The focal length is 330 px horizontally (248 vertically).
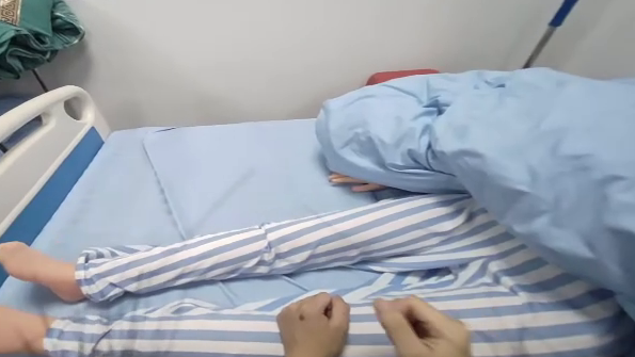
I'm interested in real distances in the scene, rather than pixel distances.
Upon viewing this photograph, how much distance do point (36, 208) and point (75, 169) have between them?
0.684ft

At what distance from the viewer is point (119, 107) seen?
1423mm

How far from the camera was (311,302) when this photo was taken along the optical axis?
1.427 feet

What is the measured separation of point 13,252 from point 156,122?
3.750ft

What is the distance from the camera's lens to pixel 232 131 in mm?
1040

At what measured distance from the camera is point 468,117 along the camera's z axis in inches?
23.47

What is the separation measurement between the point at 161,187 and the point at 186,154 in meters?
0.176

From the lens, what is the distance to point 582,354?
51.2cm

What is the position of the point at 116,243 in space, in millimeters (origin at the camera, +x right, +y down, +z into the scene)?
(-408, 177, 603)

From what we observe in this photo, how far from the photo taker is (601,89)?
1.811 feet

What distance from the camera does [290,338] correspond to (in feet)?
1.352

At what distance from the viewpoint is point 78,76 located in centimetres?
116.5

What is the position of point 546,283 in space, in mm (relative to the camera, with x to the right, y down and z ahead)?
(283, 180, 549)

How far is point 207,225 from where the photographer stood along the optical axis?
0.684 meters

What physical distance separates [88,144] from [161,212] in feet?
1.384

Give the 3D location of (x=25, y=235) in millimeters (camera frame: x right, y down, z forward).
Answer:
(-593, 159, 552)

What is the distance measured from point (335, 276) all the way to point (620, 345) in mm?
337
